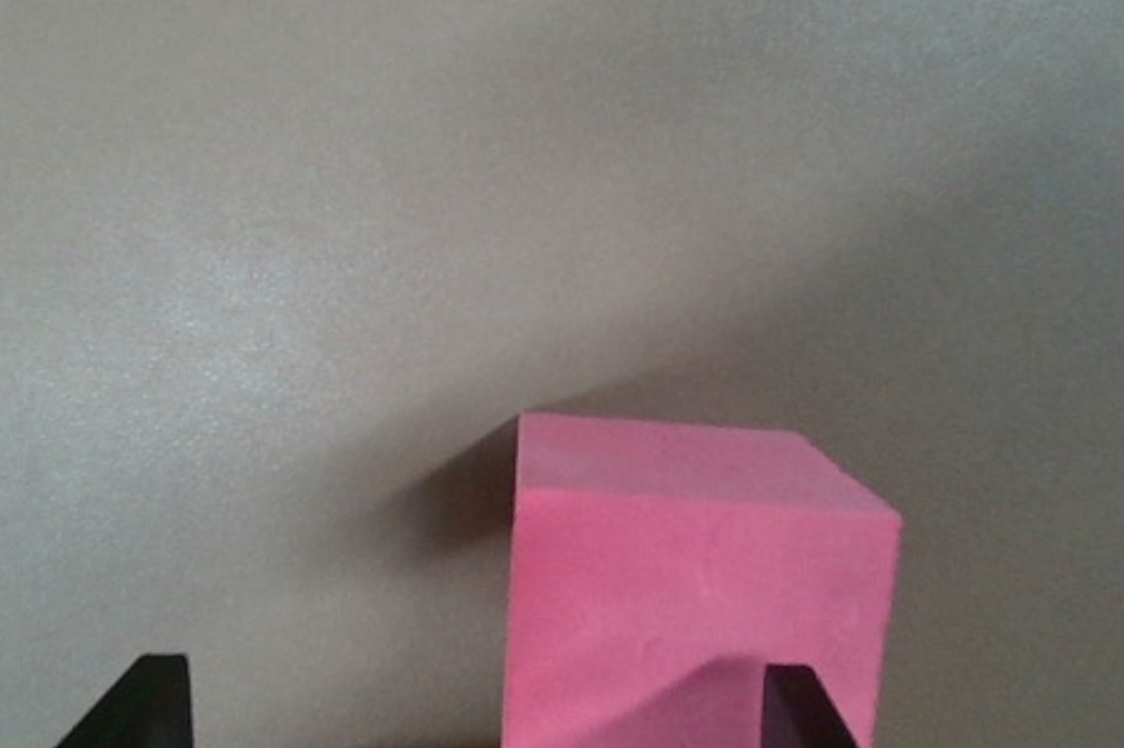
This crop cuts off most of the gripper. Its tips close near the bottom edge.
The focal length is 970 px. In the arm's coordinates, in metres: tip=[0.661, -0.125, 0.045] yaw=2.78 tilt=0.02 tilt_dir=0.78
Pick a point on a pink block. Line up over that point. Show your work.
Pink block: pixel (689, 556)
Spot straight below the gripper: (493, 606)
Error right in the picture ≈ 0.035 m
Error up in the picture ≈ 0.030 m
Picture right, in the arm's axes = (cos(yaw), sin(yaw)) = (cos(2.78), sin(2.78)) = (-0.935, 0.354)
Picture up, in the arm's axes = (-sin(yaw), cos(yaw)) = (-0.354, -0.935)
Move = error right * picture right + error up * picture up = 0.035 * (-0.935, 0.354) + 0.030 * (-0.354, -0.935) = (-0.043, -0.016) m
Goal = tip + move = (0.661, -0.125) + (-0.043, -0.016) = (0.618, -0.141) m
Distance to move = sqrt((-0.043)^2 + (-0.016)^2) = 0.046 m
Already lined up (within 0.02 m)? 0.046 >= 0.02, so no
